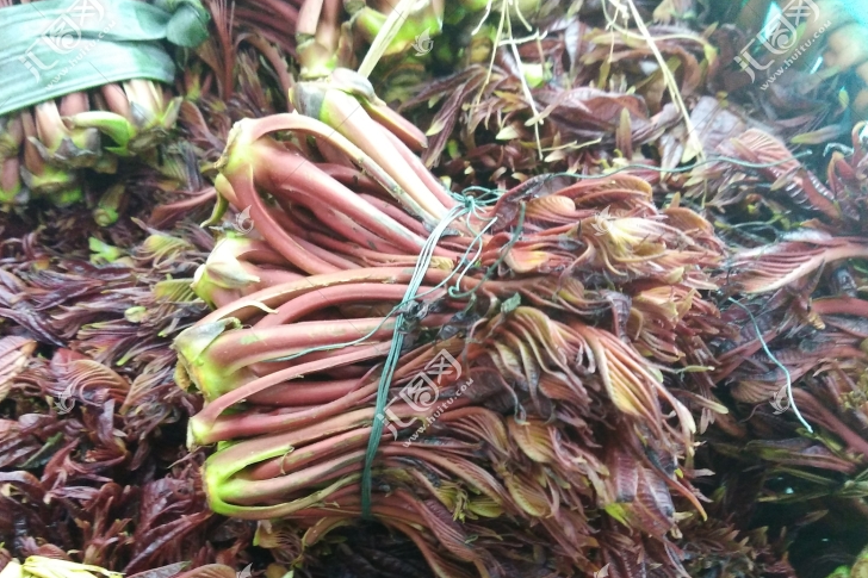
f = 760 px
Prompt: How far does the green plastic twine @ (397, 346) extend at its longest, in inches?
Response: 3.7

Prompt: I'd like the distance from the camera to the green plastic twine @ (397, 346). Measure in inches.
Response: 8.4

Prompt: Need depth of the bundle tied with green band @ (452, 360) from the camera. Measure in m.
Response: 0.208

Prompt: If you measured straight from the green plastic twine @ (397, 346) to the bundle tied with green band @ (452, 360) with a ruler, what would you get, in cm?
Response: 1.7

